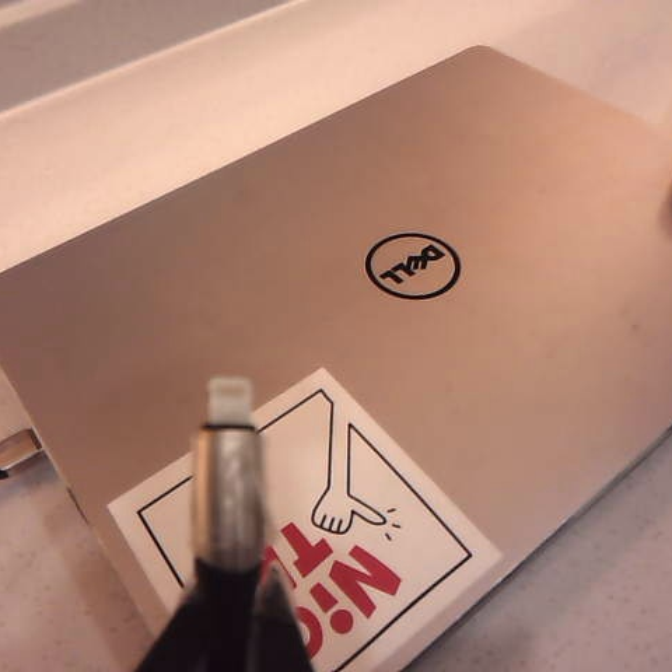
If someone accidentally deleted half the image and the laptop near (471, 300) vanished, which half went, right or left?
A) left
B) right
B
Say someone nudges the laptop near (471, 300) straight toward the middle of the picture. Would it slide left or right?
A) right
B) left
B
